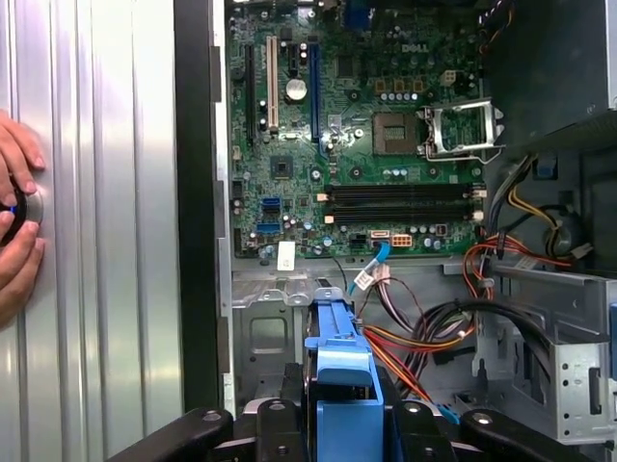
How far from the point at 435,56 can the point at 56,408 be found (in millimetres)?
509

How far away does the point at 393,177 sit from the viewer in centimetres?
36.7

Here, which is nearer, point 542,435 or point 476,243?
point 542,435

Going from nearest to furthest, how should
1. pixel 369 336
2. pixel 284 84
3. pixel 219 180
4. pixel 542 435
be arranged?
1. pixel 542 435
2. pixel 219 180
3. pixel 369 336
4. pixel 284 84

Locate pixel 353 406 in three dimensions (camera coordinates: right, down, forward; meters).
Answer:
(0.014, 0.052, 0.115)

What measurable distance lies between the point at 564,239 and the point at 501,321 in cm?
12.2

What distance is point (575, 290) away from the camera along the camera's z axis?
251mm

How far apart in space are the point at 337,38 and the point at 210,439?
0.366m

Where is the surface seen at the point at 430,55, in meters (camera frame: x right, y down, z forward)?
(0.119, -0.176, 0.368)

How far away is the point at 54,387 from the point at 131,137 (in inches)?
10.23

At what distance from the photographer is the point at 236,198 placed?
0.355 meters

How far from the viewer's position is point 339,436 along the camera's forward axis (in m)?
0.114

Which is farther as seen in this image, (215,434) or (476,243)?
(476,243)

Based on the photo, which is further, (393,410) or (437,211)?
(437,211)

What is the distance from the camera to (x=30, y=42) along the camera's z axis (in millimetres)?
372

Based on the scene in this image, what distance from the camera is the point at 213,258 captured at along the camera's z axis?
0.679 feet

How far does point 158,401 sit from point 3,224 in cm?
21.8

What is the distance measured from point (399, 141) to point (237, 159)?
155 millimetres

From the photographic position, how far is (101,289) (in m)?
0.376

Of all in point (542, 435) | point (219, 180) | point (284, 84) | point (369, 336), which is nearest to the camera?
point (542, 435)

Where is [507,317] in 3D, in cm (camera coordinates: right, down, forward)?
(15.9, 6.5, 30.3)

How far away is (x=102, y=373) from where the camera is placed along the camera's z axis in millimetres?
376

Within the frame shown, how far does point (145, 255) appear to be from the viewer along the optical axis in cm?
37.7
